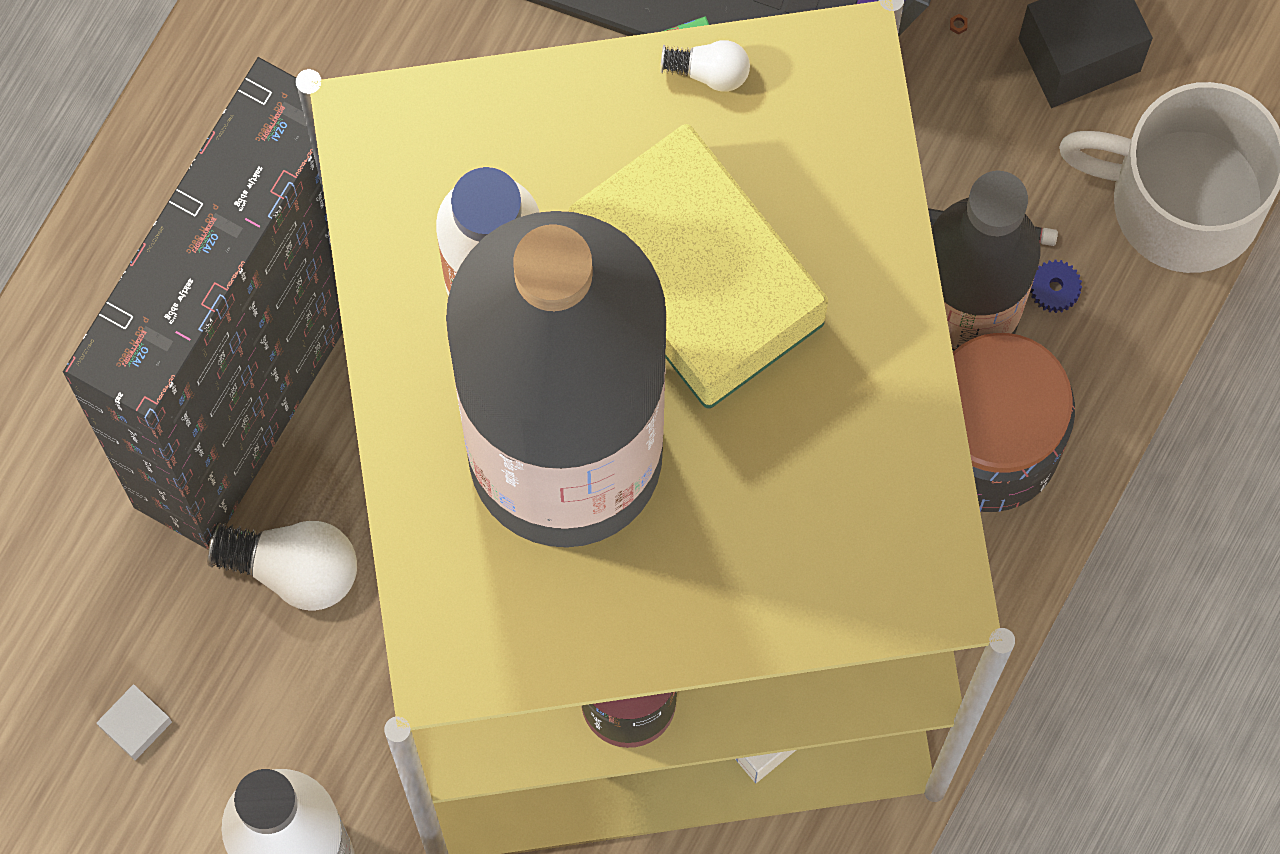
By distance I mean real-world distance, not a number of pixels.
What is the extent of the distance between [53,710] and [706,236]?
1.990 feet

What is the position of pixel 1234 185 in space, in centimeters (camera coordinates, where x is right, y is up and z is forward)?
(33.7, 13.7, 239.2)

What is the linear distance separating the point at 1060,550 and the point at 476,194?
0.637 metres

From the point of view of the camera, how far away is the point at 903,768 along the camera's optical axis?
7.574ft

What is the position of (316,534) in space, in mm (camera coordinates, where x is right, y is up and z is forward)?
(-176, -59, 2301)

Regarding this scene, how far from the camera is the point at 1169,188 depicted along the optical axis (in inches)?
94.15

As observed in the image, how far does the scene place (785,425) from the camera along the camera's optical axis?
191.2cm

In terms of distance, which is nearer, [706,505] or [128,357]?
[706,505]

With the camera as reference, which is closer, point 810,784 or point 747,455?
point 747,455

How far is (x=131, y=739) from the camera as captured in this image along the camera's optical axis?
230.3 centimetres

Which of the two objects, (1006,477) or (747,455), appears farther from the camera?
(1006,477)

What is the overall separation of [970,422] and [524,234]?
643mm

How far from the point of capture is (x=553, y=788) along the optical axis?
7.564 feet

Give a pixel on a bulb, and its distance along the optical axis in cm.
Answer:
(710, 64), 193.1 cm

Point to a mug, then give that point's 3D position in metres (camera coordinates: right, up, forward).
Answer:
(1190, 175), at (0.312, 0.143, 2.393)

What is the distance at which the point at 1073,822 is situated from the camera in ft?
10.028

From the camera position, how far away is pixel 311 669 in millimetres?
2329

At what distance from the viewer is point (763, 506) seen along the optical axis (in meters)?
1.903

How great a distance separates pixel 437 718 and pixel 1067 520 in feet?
1.897
